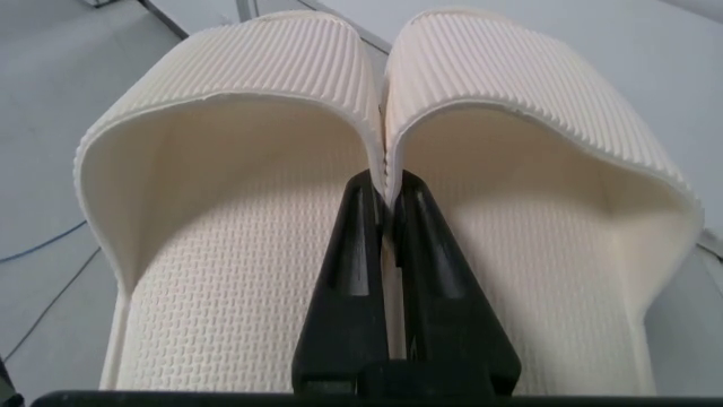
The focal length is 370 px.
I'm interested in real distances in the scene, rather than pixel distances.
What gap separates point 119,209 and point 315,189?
0.10m

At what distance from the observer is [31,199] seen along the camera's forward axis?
1237 millimetres

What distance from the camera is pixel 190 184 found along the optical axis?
8.17 inches

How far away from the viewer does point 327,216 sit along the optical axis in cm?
21.0

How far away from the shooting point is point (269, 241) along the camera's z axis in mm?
198

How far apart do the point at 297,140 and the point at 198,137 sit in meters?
0.06

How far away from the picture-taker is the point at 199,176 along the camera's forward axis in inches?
8.23

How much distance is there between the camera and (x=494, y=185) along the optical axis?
0.21m

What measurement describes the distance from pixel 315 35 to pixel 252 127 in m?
0.06

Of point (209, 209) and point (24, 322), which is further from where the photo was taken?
point (24, 322)

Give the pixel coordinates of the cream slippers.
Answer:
[384, 147]

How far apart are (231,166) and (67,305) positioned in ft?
3.99

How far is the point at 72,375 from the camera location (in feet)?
3.23

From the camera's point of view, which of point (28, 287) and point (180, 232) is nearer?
point (180, 232)

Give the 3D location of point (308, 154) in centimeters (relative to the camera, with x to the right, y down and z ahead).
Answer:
(-3.0, -2.9, 22.1)

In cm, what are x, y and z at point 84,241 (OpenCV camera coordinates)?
(-89.2, 12.6, 118.7)

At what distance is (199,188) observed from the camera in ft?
0.68
